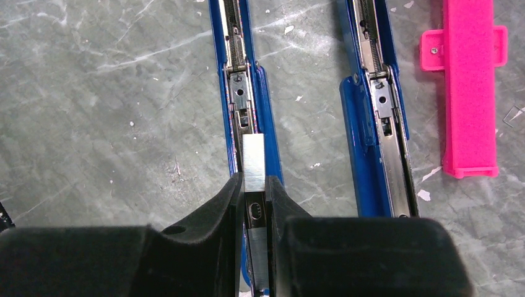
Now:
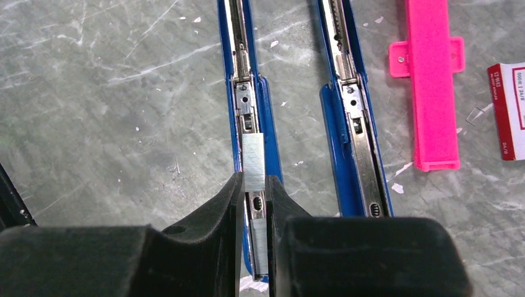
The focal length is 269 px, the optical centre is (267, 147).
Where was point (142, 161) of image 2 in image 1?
[138, 160]
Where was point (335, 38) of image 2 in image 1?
[361, 24]
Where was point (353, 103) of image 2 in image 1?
[382, 99]
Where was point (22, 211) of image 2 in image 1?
[1, 215]
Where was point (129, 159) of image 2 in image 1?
[123, 158]
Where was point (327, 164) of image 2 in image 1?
[346, 168]
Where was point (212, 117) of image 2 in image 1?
[217, 112]
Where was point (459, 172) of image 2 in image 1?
[492, 179]
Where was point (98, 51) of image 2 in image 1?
[86, 32]
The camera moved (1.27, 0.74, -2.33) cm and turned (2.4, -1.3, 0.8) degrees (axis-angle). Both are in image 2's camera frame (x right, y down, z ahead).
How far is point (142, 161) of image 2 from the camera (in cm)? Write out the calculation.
Match in image 1: (138, 160)
Lens distortion: small
Corrected for the turn = (138, 160) rotated by (-2.4, 1.3, -0.8) degrees = (145, 173)
Parallax in y = 173 − 161 = 12 px
Pixels from centre = 173 − 147 = 26 px
Depth = (focal length × move down − pixels from centre × move ahead) / parallax = (269 × 0.74 − 26 × (-2.33)) / 12 = (199.06 − (-60.58)) / 12 = 259.64 / 12 = 21.6 cm
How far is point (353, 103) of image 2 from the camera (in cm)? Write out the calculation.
Match in image 1: (382, 99)
Lens distortion: small
Corrected for the turn = (382, 99) rotated by (-2.4, 1.3, -0.8) degrees = (388, 108)
Parallax in x = 388 − 353 = 35 px
Pixels from centre = 388 − 267 = 121 px
Depth = (focal length × move right − pixels from centre × move ahead) / parallax = (269 × 1.27 − 121 × (-2.33)) / 35 = (341.63 − (-281.93)) / 35 = 623.56 / 35 = 17.8 cm
